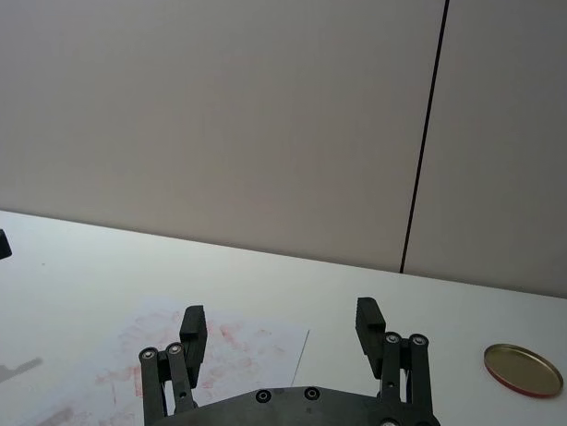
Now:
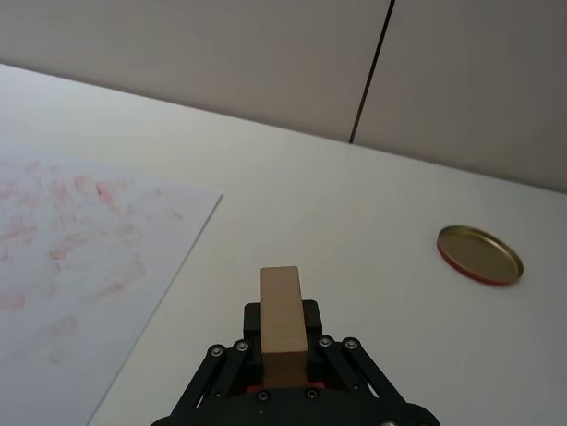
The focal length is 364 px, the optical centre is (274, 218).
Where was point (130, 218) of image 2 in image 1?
[248, 353]
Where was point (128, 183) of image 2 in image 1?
[241, 325]
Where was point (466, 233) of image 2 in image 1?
[508, 350]
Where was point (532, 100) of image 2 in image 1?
[547, 229]
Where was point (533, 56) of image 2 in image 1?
[537, 198]
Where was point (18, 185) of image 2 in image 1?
[170, 331]
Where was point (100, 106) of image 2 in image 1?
[207, 260]
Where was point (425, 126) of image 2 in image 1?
[461, 254]
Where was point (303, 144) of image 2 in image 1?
[362, 278]
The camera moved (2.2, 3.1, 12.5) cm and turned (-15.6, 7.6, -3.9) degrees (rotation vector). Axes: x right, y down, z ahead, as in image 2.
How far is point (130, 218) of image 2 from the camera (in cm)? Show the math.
In image 1: (248, 353)
Lens distortion: small
Without the rotation = (248, 353) rotated by (15.6, -7.6, 3.9) degrees = (196, 246)
Parallax in x = 196 - 130 = 66 px
Pixels from centre = 196 - 274 = -78 px
Depth = (focal length * move right - pixels from centre * move ahead) / parallax = (364 * 2.2 - (-78) * 12.5) / 66 = (800.8 - (-975)) / 66 = 1775.8 / 66 = 26.9 cm
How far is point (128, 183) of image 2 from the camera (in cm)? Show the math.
In image 1: (241, 325)
Lens distortion: small
Without the rotation = (241, 325) rotated by (15.6, -7.6, 3.9) degrees = (190, 220)
Parallax in x = 190 - 128 = 62 px
Pixels from centre = 190 - 274 = -84 px
Depth = (focal length * move right - pixels from centre * move ahead) / parallax = (364 * 2.2 - (-84) * 12.5) / 62 = (800.8 - (-1050)) / 62 = 1850.8 / 62 = 29.9 cm
